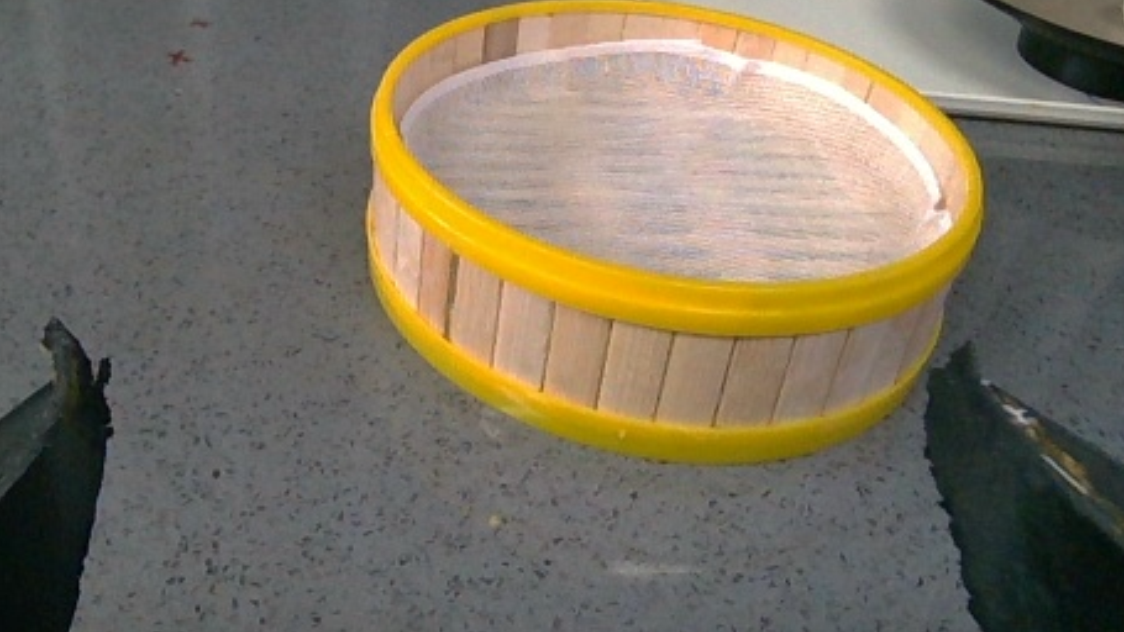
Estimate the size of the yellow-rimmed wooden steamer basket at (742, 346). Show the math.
True size ≈ 18.1 cm
Opposite edges: (374, 166), (946, 293)
Size in the image = √((946 - 374)² + (293 - 166)²) = 586 px
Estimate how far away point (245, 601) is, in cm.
25.5
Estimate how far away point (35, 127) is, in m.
0.457
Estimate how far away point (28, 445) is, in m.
0.083
